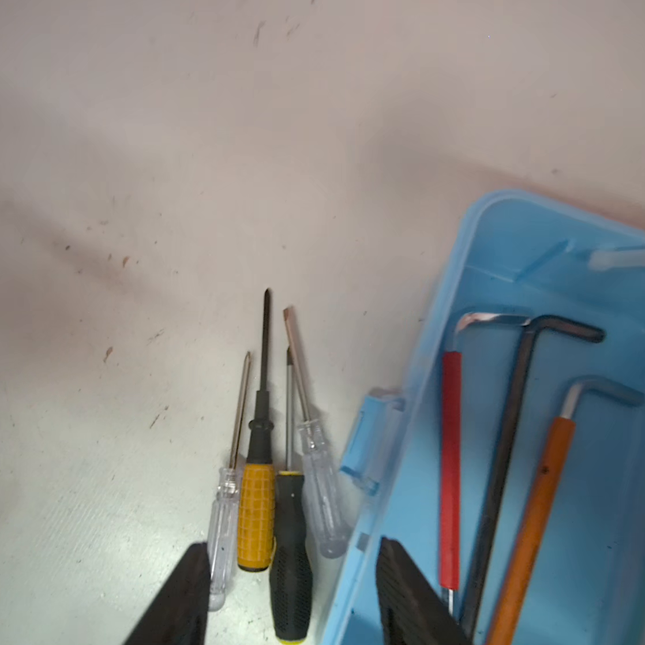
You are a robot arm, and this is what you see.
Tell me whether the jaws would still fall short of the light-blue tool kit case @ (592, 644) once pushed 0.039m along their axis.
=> yes
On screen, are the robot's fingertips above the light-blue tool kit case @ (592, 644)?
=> yes
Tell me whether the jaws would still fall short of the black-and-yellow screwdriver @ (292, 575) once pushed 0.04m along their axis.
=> yes
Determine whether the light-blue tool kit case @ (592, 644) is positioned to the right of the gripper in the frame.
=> yes
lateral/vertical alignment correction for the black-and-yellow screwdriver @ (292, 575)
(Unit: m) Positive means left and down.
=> [-0.004, +0.116]
